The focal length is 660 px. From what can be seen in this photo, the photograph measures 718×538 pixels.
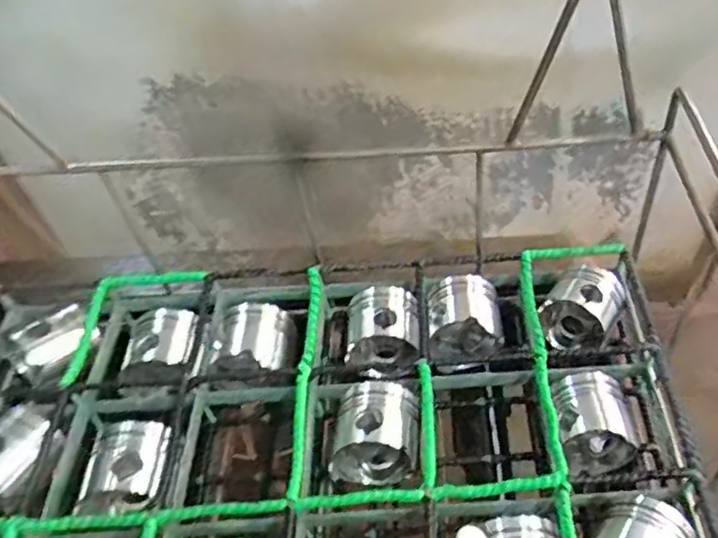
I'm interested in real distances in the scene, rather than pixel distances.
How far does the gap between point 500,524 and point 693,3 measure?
46.68 inches

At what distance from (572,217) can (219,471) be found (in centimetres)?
103.9

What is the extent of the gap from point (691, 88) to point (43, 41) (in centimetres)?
130.7

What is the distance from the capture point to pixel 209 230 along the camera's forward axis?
1594 millimetres

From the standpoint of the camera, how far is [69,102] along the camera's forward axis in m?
1.358

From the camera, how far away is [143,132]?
1.404 m

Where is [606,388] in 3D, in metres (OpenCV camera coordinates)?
(0.271, 0.130, 0.678)

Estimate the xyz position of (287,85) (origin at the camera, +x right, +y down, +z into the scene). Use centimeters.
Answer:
(-12.6, -34.8, 132.7)

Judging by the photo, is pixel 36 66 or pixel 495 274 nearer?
pixel 495 274

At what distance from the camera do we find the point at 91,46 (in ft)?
4.268

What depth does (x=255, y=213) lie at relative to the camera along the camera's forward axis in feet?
5.182

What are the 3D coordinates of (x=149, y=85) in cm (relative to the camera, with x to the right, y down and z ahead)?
(-38.3, -34.1, 135.0)

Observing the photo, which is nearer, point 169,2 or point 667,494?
point 667,494

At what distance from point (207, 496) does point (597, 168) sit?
3.542 feet

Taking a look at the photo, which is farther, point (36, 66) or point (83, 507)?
point (36, 66)

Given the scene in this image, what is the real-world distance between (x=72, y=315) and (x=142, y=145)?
65.8 cm

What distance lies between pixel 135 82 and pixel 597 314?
998 millimetres

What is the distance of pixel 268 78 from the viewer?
4.341ft

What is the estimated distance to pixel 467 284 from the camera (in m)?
0.809

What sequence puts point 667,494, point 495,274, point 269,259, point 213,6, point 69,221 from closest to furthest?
point 667,494
point 495,274
point 269,259
point 213,6
point 69,221

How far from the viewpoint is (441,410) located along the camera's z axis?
0.837 m

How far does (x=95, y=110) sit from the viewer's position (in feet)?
4.495

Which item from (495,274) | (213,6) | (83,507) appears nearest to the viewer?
(83,507)
